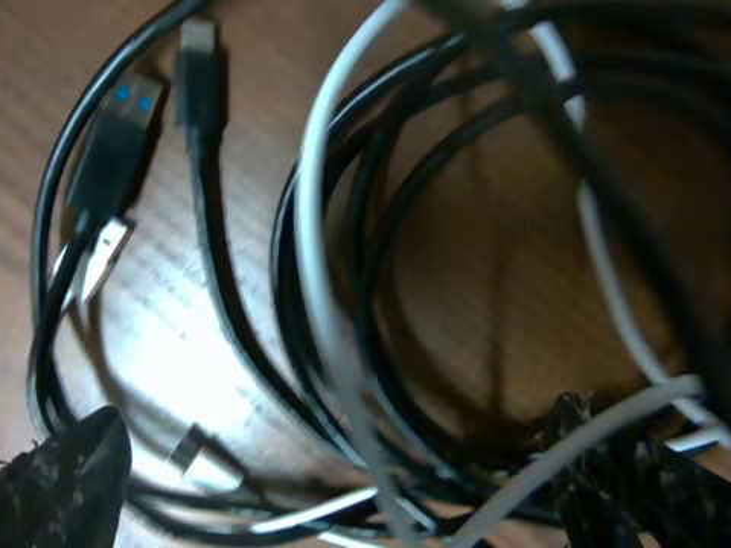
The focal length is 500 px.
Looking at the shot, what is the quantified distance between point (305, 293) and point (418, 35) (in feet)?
0.247

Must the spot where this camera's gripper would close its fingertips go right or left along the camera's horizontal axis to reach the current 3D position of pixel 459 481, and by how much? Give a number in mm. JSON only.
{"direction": "right", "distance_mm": 36}

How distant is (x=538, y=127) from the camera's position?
0.137 m

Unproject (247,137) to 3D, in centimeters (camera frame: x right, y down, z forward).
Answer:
(-3.4, -3.9, 13.8)

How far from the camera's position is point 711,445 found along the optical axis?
0.499 feet

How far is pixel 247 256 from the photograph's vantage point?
145mm

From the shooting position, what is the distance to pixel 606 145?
13.8 centimetres

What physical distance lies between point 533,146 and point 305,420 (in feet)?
0.340

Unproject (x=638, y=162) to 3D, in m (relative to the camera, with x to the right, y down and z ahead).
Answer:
(0.074, -0.030, 0.140)

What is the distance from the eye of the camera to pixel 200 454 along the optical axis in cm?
15.8

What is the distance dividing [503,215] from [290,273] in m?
0.062

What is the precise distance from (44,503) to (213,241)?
0.087 metres

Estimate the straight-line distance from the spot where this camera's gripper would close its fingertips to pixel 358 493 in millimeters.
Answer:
71

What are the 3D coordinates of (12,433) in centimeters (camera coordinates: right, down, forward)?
(-12.0, 5.4, 15.7)

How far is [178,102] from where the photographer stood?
13.3 centimetres

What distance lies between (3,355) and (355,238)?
122 mm

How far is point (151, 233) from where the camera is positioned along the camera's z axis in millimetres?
144

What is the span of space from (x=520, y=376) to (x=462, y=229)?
0.048 meters

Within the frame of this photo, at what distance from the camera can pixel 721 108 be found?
5.35 inches

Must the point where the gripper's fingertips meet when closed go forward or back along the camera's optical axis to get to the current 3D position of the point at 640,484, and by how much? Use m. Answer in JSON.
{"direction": "back", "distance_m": 0.021}

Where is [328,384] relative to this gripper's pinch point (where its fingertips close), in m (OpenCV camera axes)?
(-0.003, -0.002, 0.049)

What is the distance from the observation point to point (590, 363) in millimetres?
150
